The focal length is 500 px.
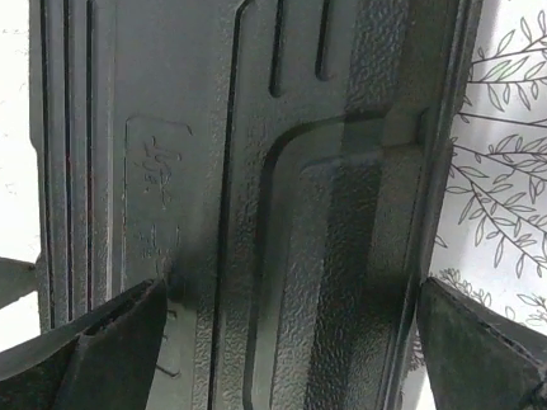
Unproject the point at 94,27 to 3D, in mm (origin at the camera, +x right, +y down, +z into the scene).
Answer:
(-53, -53, 152)

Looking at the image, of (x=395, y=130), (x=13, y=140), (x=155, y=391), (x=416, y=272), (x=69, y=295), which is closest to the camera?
(x=395, y=130)

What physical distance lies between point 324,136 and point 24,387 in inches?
2.91

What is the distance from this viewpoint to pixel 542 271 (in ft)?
0.486

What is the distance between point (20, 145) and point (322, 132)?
267 millimetres

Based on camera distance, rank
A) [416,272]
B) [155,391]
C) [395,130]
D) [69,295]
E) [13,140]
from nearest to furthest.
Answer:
[395,130] → [416,272] → [155,391] → [69,295] → [13,140]

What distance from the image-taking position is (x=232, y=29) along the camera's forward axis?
0.120 meters

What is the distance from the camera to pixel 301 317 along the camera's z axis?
0.121 metres

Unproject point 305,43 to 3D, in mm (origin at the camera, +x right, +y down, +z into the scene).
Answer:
(7, -35, 110)

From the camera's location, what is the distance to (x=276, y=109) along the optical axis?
116mm

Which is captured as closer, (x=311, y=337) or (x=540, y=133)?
(x=311, y=337)

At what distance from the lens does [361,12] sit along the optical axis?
0.102 meters

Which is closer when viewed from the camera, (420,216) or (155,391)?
(420,216)

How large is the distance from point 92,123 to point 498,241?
0.439ft

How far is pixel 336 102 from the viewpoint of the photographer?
10.7 cm

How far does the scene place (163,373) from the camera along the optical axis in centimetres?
15.7

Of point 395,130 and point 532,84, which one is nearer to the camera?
point 395,130

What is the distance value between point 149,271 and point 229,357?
0.124 ft

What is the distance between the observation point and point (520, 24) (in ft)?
0.470

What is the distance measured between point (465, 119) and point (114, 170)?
11.1cm

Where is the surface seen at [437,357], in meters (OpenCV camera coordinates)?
(0.042, 0.039, 0.123)

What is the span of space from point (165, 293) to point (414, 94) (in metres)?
0.089

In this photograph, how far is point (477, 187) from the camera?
15.6 cm
